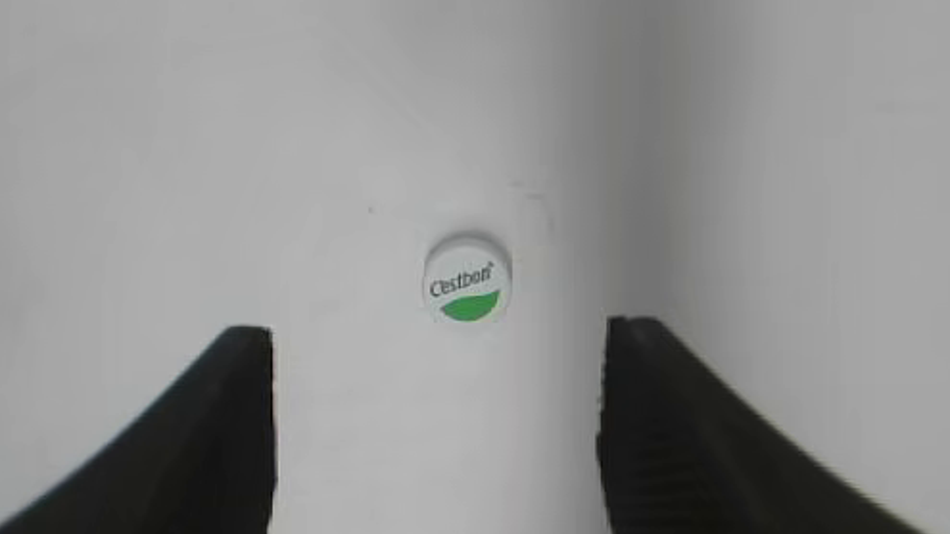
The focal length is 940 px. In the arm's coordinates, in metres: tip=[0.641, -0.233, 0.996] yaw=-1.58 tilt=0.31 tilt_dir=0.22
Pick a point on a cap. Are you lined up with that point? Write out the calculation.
Cap: pixel (465, 275)
Where the gripper would land: (472, 194)
Error right in the image ≈ -0.003 m
Error up in the image ≈ -0.028 m
Image right, in the arm's axes = (cos(yaw), sin(yaw)) = (cos(-1.58), sin(-1.58)) = (-0.009, -1.000)
Image up, in the arm's axes = (-sin(yaw), cos(yaw)) = (1.000, -0.009)
Move = error right · image right + error up · image up = -0.003 · (-0.009, -1.000) + (-0.028) · (1.000, -0.009) = (-0.028, 0.003) m
Goal = tip + move = (0.641, -0.233) + (-0.028, 0.003) = (0.613, -0.230) m
Distance to move = √((-0.028)² + 0.003²) = 0.028 m
Lined up (within 0.02 m)? 0.028 ≥ 0.02, so no
